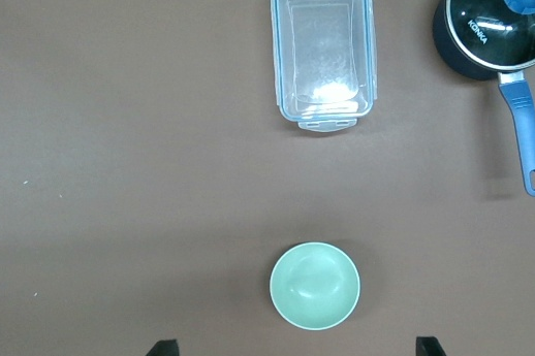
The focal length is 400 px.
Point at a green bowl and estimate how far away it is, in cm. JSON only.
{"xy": [314, 283], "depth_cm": 63.7}
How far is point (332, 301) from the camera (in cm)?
62.8
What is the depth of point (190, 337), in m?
0.65
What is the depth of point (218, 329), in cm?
64.9
